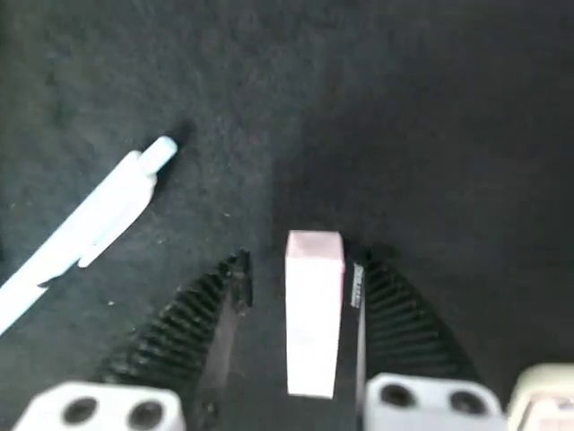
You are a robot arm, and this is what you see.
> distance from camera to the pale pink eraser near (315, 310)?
12 cm.
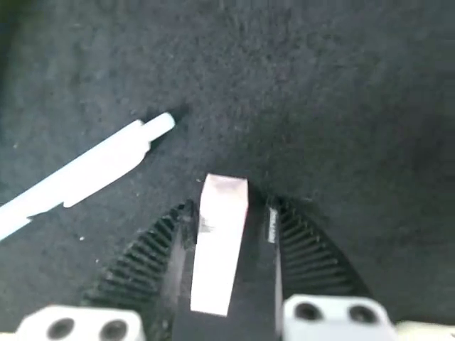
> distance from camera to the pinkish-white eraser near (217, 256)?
13 cm.
